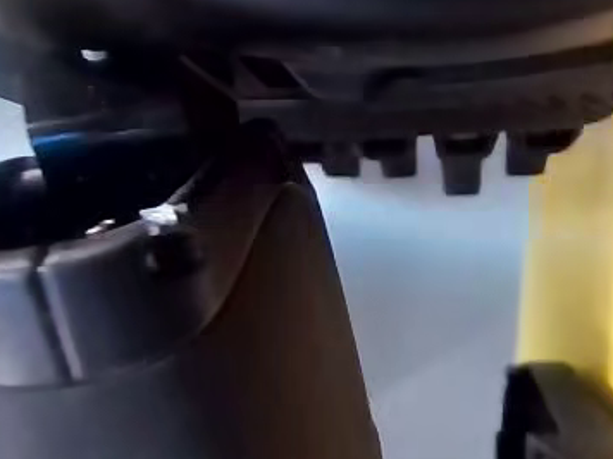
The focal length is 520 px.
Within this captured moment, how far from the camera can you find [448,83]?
0.179 feet

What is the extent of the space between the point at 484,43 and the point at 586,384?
61mm

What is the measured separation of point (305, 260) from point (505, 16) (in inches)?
1.33

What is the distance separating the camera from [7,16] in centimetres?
5.3

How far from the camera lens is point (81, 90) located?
0.054 metres

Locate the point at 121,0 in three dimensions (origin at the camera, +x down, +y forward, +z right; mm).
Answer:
(-20, 47, -16)

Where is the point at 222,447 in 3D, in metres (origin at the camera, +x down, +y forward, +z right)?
(0.021, 0.052, -0.008)

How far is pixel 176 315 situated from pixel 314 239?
20 mm

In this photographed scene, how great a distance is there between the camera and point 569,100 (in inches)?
2.23

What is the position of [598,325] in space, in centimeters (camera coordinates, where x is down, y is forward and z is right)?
(1.6, 8.0, 4.8)

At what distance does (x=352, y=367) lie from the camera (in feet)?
0.228

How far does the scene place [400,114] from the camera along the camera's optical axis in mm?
62

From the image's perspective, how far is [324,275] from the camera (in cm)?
6.5

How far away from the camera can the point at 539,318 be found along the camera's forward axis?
9.7cm

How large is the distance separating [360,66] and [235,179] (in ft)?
0.056

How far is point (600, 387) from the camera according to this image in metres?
0.079
